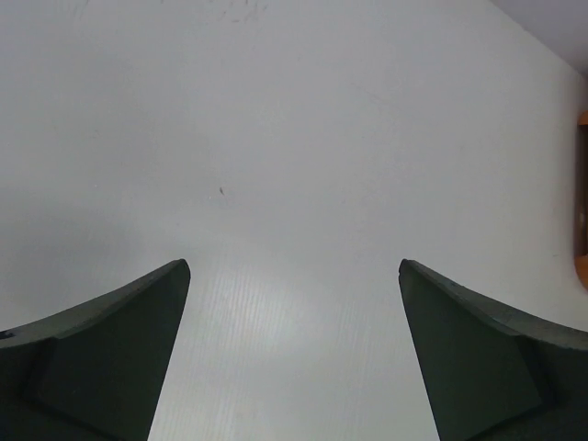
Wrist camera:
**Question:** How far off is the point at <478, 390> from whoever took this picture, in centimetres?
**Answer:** That's 8.6 centimetres.

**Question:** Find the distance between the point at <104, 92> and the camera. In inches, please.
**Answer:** Roughly 11.7 inches.

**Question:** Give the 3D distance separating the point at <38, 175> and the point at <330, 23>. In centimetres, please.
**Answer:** Around 33.1 centimetres, point to point.

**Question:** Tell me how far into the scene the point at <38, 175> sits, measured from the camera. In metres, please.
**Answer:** 0.274 metres, roughly.

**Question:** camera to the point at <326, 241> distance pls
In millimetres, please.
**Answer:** The camera is 372 millimetres from the point at <326, 241>.

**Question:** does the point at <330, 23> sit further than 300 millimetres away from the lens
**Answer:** yes

